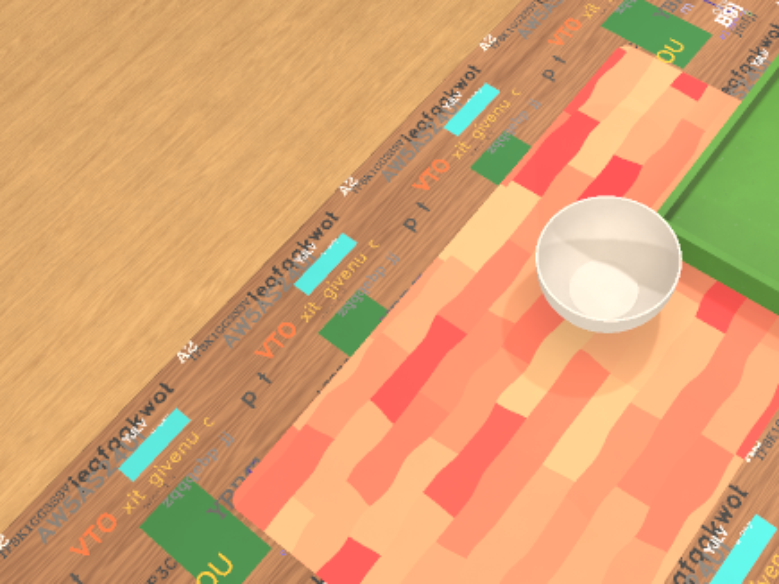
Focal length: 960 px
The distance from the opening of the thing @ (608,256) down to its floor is 5.6cm.
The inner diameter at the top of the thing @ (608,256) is 11.5cm.
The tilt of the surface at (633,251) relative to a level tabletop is 44 deg.
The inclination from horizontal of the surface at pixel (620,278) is 0 deg.
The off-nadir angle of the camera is 29 deg.
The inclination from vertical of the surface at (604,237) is 41 deg.
